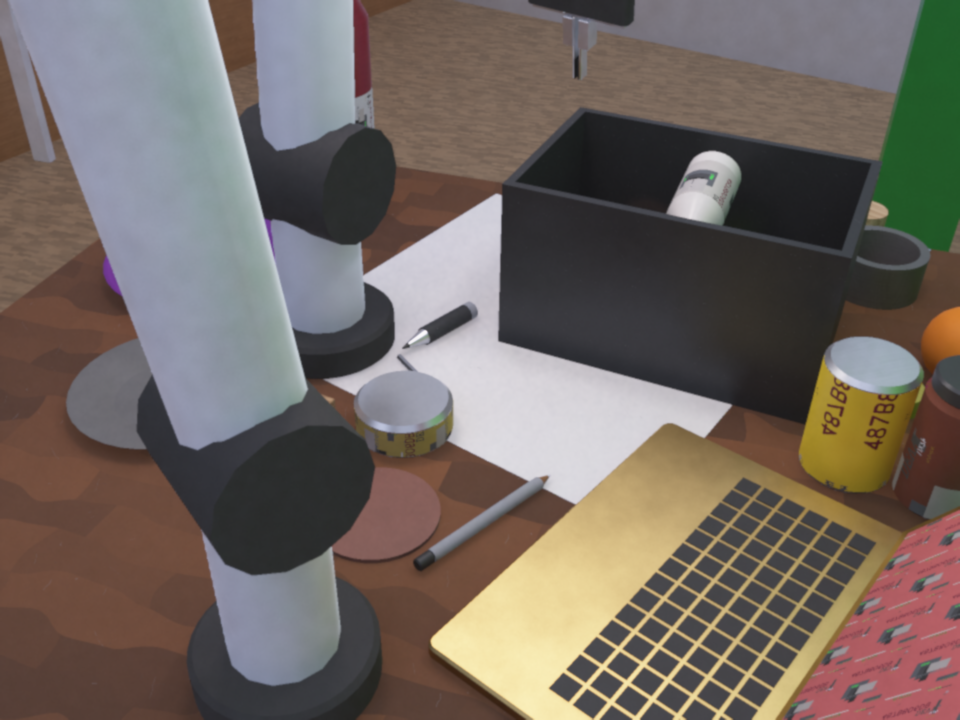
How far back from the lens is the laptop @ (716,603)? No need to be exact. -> 28 inches.
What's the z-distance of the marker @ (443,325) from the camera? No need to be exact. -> 38 inches.
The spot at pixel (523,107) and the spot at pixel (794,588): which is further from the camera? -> The spot at pixel (523,107).
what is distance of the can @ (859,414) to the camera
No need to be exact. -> 30 inches.
